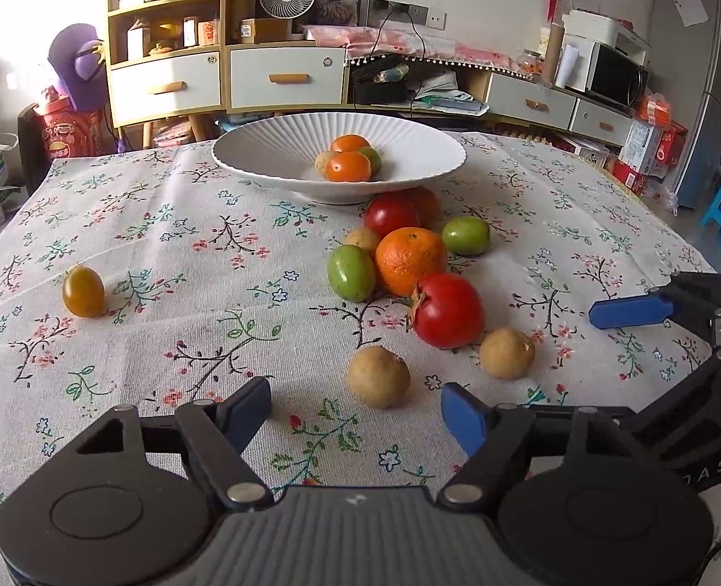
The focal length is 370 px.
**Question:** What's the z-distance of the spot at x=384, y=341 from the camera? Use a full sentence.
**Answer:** The spot at x=384, y=341 is at a depth of 187mm.

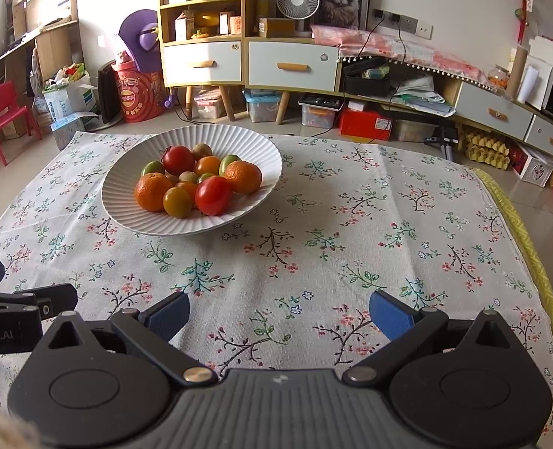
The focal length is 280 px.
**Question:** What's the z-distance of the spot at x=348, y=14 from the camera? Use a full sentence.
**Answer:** The spot at x=348, y=14 is at a depth of 968mm.

